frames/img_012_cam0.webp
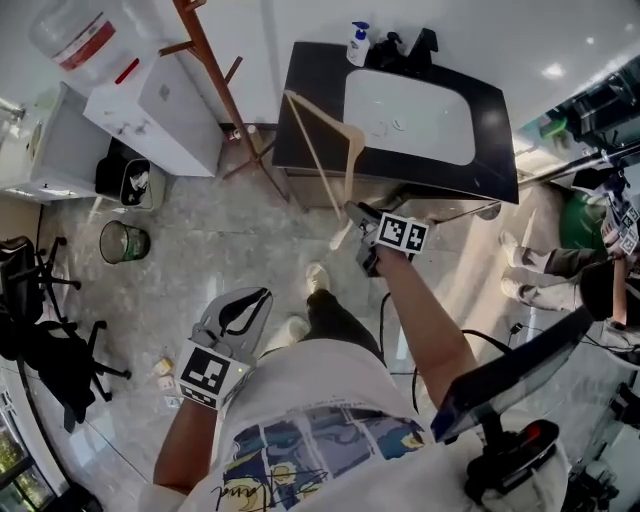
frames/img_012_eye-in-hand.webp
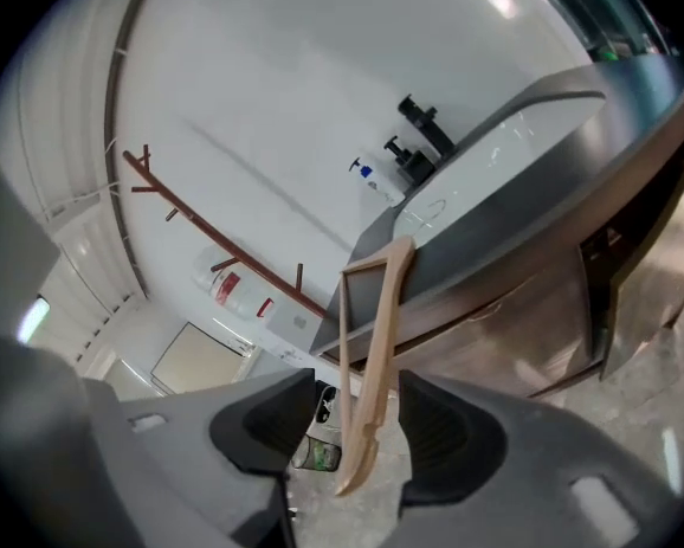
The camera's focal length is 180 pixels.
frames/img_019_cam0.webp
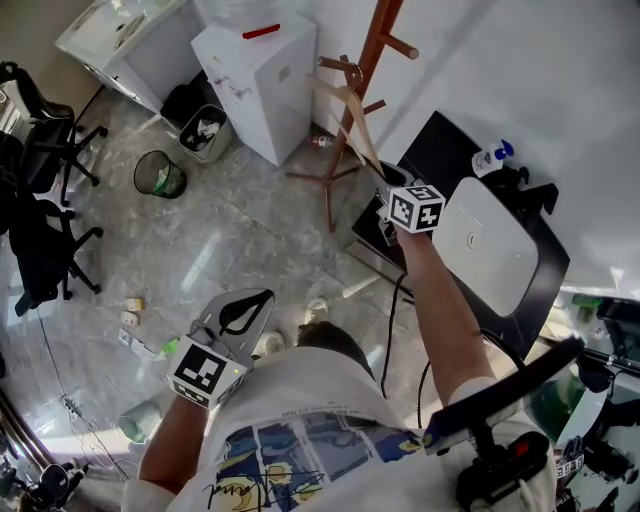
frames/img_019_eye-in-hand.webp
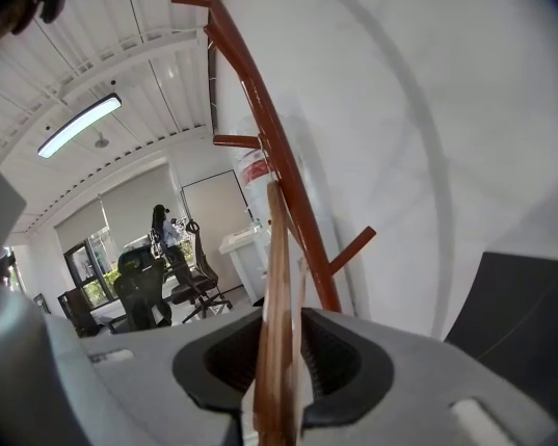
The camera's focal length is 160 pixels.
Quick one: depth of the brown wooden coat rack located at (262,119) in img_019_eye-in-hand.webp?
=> Around 7.5 inches
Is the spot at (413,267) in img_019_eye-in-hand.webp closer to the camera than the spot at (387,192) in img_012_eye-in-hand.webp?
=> Yep
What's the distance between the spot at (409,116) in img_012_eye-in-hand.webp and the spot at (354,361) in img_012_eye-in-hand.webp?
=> Around 22.4 inches
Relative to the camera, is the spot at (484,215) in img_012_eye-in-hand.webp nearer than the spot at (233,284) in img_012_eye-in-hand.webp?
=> Yep
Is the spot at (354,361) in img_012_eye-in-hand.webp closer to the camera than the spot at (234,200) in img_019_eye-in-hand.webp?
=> Yep
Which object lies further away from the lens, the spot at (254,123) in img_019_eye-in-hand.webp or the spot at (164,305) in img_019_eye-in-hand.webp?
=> The spot at (164,305) in img_019_eye-in-hand.webp
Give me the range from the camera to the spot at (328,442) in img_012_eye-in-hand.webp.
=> Around 37.2 inches
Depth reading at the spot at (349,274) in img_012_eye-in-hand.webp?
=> Around 15.0 inches
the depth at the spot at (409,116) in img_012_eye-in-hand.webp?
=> Around 13.7 inches
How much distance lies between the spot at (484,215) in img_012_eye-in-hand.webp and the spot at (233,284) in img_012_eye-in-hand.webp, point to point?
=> Around 36.2 inches
